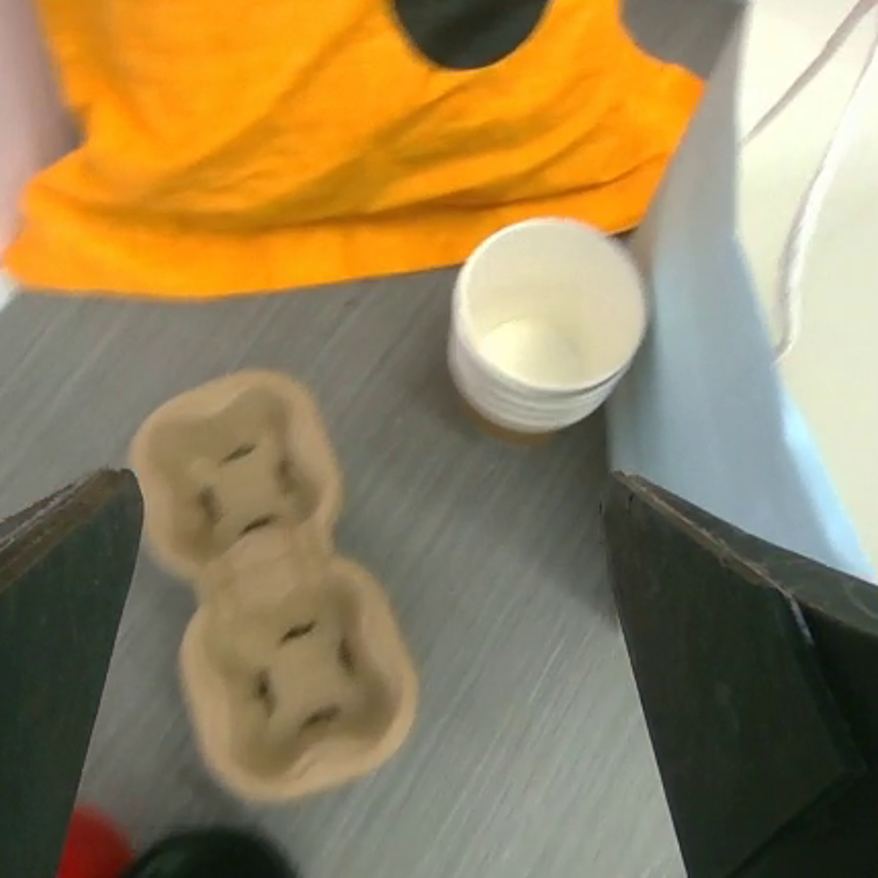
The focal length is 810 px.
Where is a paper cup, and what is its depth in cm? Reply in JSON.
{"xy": [551, 316], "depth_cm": 37.9}
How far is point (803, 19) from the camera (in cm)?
27.3
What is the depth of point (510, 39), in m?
0.46
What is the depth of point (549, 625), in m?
0.46
